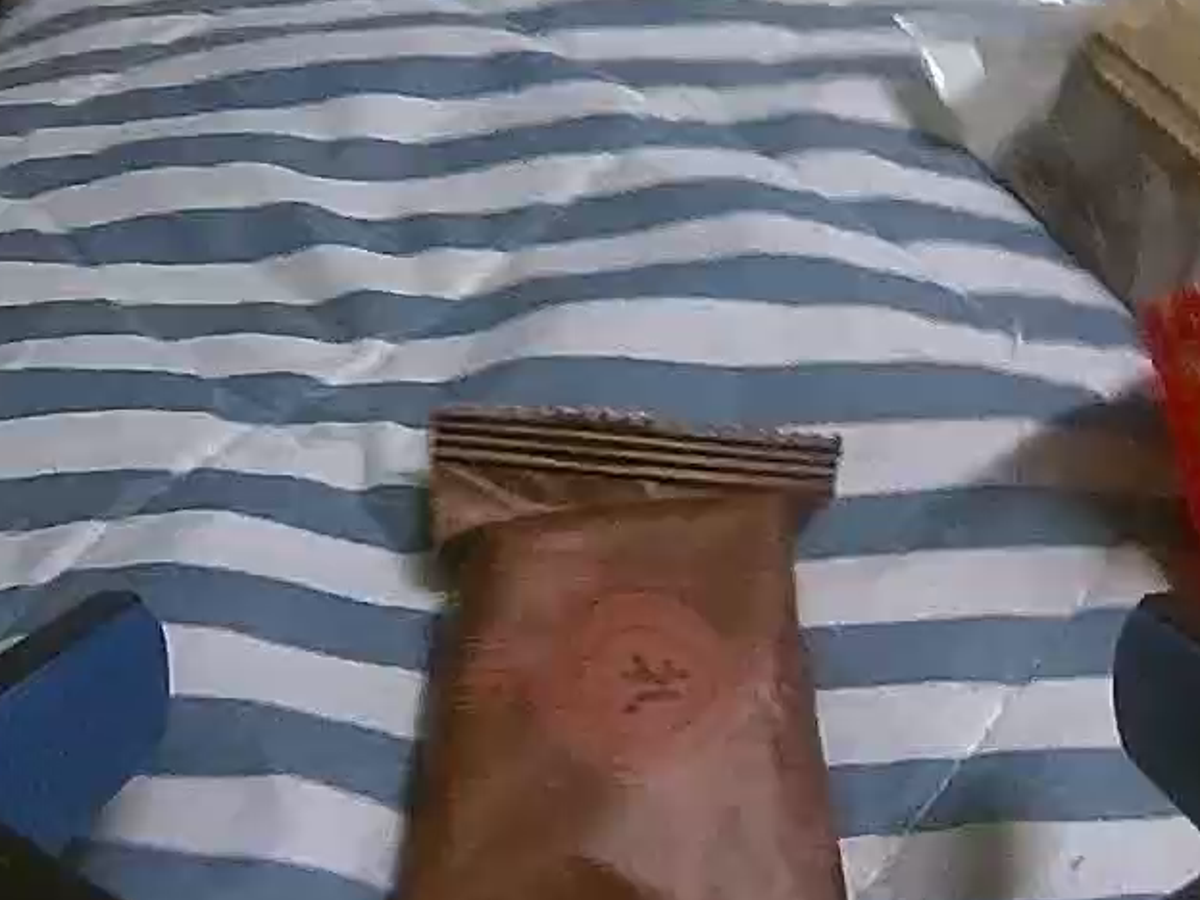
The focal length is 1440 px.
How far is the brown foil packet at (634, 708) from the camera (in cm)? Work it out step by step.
Actual size ~ 4.7 cm
Edge pixels: (427, 703), (815, 714)
Apparent size = sqrt((815 - 427)**2 + (714 - 703)**2) = 388 px
Distance from the camera = focal length * actual size / apparent size = 1440 * 4.7 / 388 = 17.4 cm
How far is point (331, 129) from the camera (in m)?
0.267
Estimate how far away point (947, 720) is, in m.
0.178
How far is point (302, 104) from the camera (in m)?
0.274
